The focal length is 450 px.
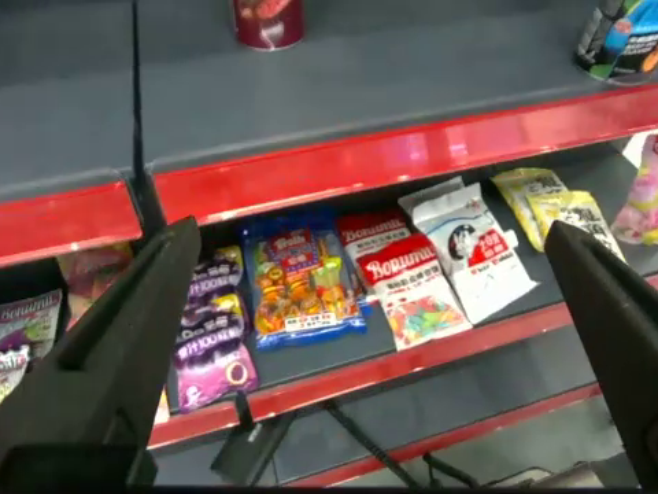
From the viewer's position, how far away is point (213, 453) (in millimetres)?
929

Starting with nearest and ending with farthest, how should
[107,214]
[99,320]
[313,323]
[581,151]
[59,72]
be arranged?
1. [99,320]
2. [107,214]
3. [59,72]
4. [313,323]
5. [581,151]

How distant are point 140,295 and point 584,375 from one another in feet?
3.872

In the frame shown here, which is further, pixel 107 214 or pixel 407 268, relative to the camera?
pixel 407 268

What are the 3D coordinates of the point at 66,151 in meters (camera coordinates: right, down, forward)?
(-0.186, -0.067, 0.322)

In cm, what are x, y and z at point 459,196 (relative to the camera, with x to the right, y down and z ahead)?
(23.0, -8.6, 77.7)

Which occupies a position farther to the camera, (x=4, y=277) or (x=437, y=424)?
(x=437, y=424)

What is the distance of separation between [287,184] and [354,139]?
0.059 m

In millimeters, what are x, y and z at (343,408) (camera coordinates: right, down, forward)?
(33, 365, 1000)

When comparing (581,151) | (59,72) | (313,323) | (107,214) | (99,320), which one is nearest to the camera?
(99,320)

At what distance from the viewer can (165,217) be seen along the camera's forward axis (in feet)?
1.043

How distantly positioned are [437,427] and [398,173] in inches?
31.78

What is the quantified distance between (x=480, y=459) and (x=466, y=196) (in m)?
0.642

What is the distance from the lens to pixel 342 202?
31.84 inches

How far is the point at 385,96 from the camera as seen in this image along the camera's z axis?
35.7 cm

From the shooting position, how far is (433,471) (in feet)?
3.170

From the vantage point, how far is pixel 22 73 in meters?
0.401

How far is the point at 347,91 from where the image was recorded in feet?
1.191

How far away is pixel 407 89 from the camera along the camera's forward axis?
362 millimetres

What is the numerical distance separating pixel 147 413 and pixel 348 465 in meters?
0.961

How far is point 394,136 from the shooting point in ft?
1.089

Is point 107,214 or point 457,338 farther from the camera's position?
point 457,338

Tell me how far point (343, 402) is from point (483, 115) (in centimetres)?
80.9
